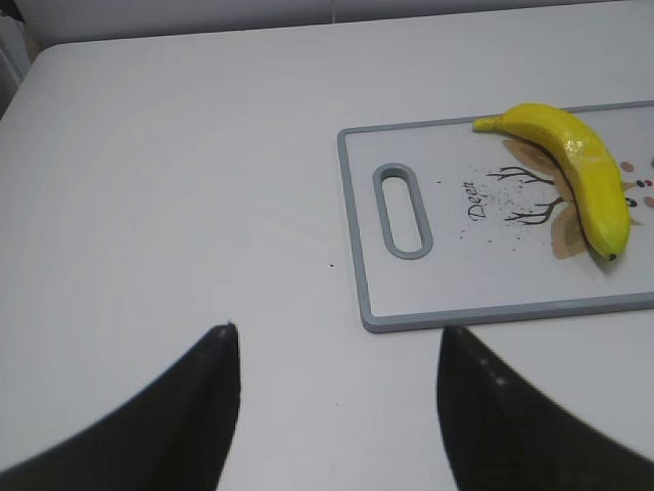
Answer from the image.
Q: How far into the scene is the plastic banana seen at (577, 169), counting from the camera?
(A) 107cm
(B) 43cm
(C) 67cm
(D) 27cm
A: (B)
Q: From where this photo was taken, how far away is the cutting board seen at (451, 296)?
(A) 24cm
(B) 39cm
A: (B)
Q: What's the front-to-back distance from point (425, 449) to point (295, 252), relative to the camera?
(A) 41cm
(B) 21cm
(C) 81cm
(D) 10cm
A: (D)
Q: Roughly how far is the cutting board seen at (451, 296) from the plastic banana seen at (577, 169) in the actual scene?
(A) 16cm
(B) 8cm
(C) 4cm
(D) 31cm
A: (A)
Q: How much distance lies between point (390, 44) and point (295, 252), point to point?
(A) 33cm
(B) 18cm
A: (A)
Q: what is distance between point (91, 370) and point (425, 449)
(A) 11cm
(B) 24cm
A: (B)
